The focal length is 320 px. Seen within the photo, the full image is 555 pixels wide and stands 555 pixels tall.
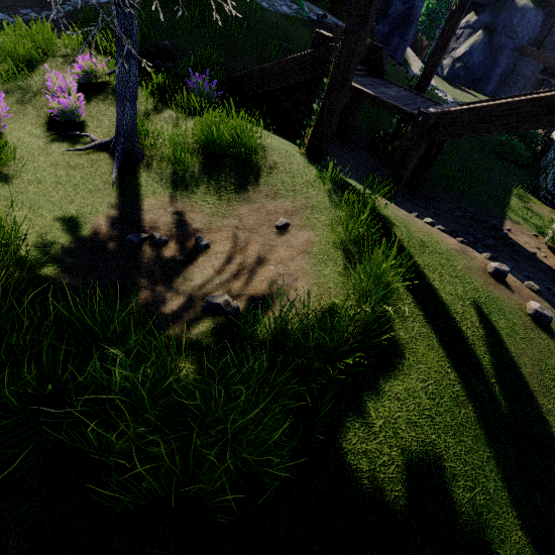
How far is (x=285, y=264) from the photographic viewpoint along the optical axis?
4.26 metres

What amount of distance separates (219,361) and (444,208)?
9.18m

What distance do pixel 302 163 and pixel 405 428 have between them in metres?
4.57

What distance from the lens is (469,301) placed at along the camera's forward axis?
402 cm

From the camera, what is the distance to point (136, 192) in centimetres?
512

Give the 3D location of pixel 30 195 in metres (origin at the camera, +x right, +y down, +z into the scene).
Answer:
(-3.30, -1.10, 4.55)

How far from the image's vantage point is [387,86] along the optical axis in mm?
8236

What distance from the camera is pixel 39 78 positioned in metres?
6.90

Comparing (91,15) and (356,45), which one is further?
(91,15)

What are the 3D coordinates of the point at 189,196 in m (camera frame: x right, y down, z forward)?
(-1.39, -1.29, 5.26)

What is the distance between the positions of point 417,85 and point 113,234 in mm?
9923

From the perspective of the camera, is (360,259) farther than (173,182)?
No

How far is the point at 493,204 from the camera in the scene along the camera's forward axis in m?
11.4

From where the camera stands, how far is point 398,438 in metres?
2.76

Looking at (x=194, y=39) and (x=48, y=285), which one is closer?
(x=48, y=285)

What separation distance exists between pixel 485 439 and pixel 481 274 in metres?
2.41

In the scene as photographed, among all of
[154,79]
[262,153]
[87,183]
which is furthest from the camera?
[154,79]

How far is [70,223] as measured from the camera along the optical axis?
169 inches

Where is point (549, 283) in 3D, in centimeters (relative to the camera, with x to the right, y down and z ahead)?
(640, 14, 725)

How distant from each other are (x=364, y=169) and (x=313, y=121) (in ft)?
11.9

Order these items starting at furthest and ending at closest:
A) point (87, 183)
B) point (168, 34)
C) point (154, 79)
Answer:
point (168, 34) > point (154, 79) > point (87, 183)

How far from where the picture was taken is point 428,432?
112 inches

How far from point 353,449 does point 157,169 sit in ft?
16.8
